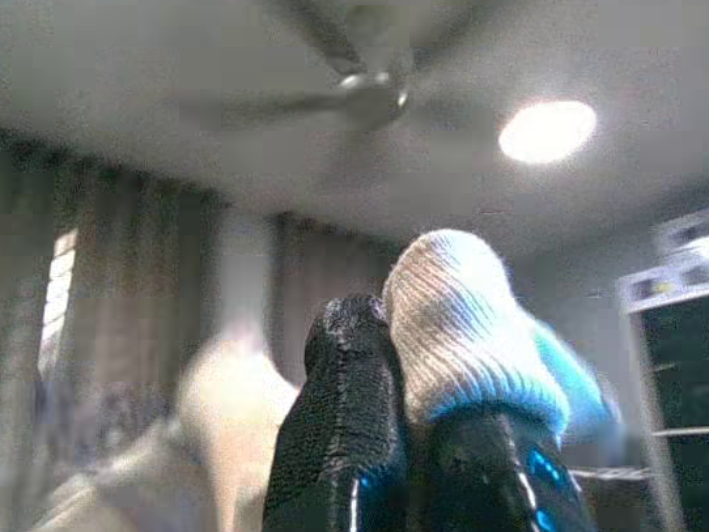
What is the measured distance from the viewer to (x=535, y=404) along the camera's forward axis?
6.3cm

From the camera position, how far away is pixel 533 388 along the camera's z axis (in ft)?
0.207

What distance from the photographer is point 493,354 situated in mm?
65

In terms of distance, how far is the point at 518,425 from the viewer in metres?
0.061

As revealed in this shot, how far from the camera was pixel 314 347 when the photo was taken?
7.7 cm

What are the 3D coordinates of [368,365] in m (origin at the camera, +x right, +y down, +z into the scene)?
(0.002, 0.013, 0.068)

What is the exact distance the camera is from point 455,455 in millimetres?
61

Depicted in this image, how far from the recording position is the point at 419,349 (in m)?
0.070

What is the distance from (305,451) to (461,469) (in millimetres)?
18

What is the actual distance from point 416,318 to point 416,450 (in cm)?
1.8

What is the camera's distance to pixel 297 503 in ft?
0.185

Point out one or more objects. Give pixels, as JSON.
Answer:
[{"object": "ceiling fan", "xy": [368, 96]}, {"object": "round ceiling light", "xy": [548, 130]}]

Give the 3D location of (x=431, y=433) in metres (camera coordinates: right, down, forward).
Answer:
(0.009, 0.021, 0.065)
